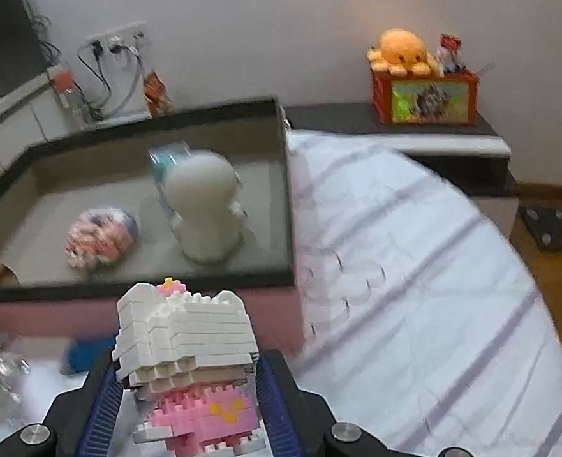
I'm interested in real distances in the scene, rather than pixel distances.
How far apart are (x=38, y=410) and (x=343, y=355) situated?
0.152 meters

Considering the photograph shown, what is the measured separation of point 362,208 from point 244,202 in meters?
0.094

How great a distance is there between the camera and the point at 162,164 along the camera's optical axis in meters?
0.280

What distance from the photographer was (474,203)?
42.54 inches

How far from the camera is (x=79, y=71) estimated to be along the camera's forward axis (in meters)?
1.278

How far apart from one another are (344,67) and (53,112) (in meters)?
1.034

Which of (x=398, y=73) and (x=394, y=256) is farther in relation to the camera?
(x=398, y=73)

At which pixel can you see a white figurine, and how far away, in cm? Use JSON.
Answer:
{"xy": [205, 208], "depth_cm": 23.9}

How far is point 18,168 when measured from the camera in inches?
13.67

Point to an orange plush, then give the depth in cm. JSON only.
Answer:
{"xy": [399, 52], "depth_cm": 103.4}

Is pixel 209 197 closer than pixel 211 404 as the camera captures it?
No

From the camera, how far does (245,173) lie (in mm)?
357

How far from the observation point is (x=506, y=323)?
0.199 metres

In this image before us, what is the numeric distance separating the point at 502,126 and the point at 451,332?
4.742 feet

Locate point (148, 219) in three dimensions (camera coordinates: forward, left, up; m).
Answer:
(0.315, 0.110, 0.008)

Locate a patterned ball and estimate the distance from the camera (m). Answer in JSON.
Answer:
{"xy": [103, 230], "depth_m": 0.268}

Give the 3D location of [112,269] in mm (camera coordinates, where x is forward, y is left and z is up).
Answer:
(267, 122, -29)

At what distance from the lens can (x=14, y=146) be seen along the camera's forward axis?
39.64 inches

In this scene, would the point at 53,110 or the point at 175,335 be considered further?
the point at 53,110

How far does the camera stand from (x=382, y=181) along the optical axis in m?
0.323
